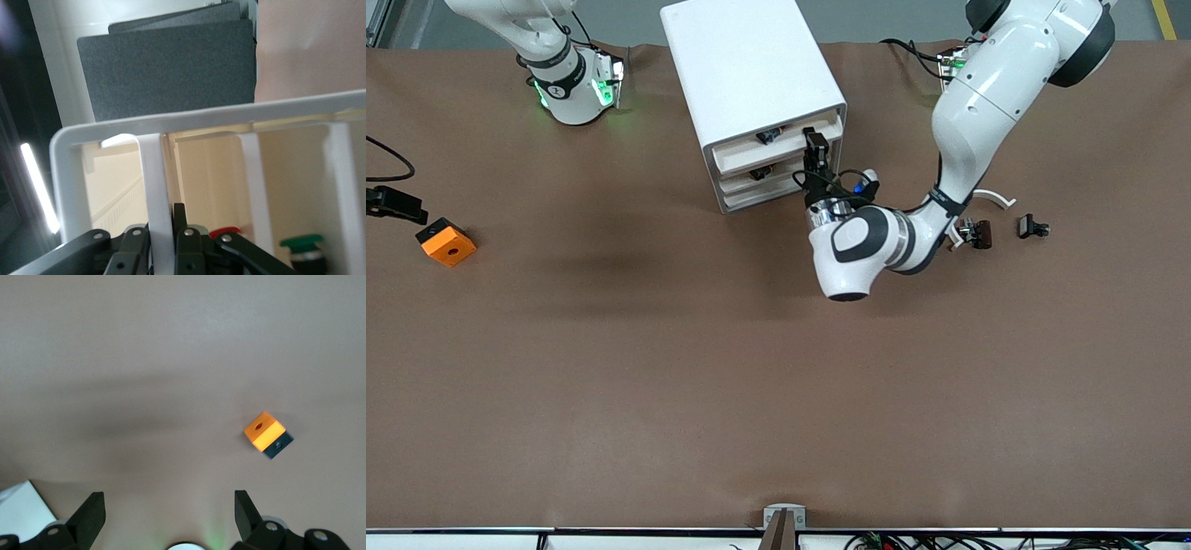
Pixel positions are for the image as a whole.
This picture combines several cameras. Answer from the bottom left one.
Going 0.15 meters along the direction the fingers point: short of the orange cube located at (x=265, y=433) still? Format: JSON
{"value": true}
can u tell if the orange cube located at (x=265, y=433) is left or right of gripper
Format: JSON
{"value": "right"}
